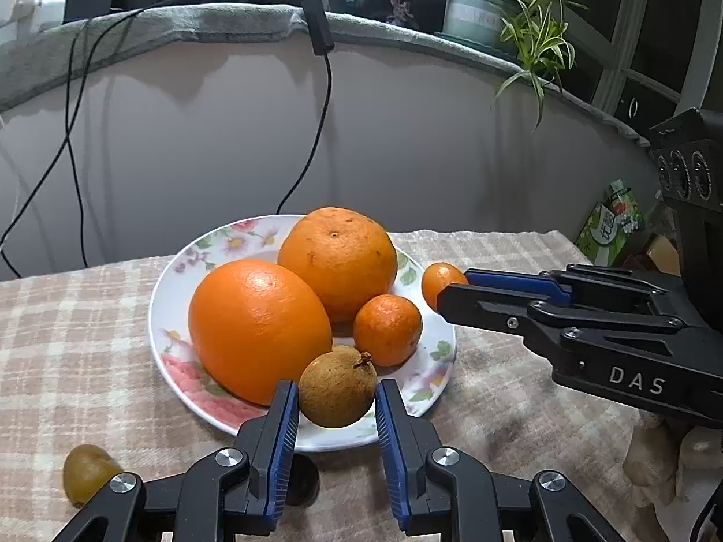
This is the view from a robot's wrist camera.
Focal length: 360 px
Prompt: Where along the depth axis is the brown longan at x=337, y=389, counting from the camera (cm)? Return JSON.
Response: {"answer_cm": 11.1}

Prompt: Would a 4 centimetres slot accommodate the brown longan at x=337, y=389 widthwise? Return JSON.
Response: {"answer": true}

